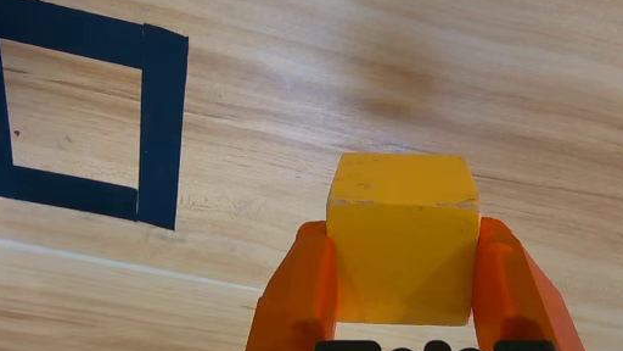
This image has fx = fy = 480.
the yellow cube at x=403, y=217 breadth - 3.9 cm
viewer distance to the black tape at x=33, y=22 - 20.8 cm
